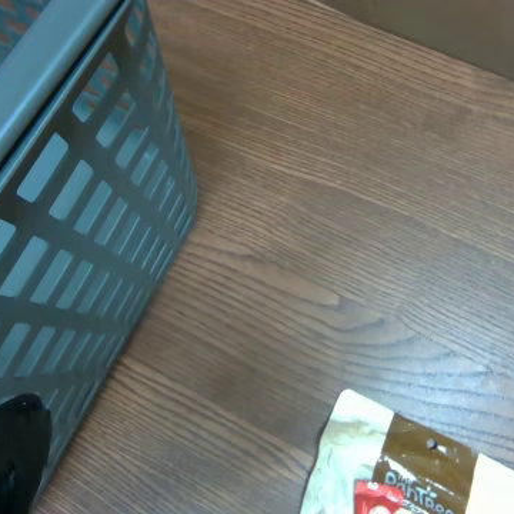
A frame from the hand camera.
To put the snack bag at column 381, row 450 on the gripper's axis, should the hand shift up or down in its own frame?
Down

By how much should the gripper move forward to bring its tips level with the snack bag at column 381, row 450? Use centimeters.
Approximately 17.9 cm

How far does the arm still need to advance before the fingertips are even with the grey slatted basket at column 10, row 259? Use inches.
Approximately 3.4 in

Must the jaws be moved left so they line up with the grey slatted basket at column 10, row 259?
Yes

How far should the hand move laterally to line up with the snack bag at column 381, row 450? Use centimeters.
6.9 cm right

